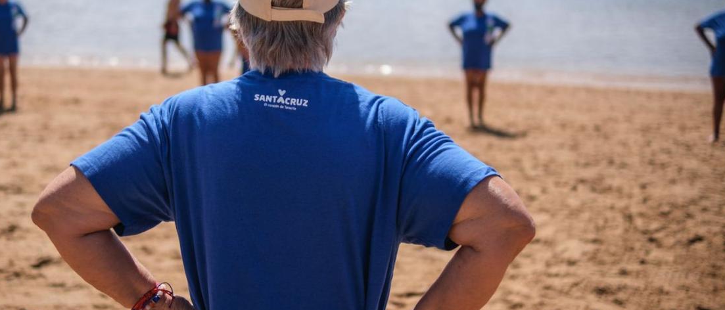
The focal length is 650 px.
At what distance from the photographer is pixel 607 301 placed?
457 centimetres

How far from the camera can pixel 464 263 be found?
1416 millimetres

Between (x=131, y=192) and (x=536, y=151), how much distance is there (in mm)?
7752

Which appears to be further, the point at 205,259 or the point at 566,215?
the point at 566,215

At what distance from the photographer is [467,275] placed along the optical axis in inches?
55.8

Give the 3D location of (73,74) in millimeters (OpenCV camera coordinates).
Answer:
(-6439, -1797, 14536)

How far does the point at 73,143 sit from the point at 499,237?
323 inches

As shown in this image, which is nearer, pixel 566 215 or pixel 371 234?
pixel 371 234

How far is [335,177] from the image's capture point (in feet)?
4.50

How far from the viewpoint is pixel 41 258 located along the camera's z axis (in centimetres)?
505

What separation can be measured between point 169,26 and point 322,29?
46.8 ft

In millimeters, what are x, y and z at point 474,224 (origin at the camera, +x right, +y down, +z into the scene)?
(235, 145, 1366)

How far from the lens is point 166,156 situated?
4.82 ft

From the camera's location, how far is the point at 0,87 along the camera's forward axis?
10378mm

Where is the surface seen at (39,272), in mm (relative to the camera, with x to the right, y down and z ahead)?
(-2377, 862, 4805)

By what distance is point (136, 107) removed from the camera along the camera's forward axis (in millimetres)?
10978

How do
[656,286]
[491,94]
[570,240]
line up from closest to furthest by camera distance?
[656,286]
[570,240]
[491,94]

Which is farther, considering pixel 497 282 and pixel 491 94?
pixel 491 94

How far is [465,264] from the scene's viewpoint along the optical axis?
1.41 meters

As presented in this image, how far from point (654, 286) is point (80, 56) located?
17701 millimetres

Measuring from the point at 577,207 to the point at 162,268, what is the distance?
3969 mm

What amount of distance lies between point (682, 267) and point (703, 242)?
631 millimetres

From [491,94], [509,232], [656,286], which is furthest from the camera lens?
[491,94]
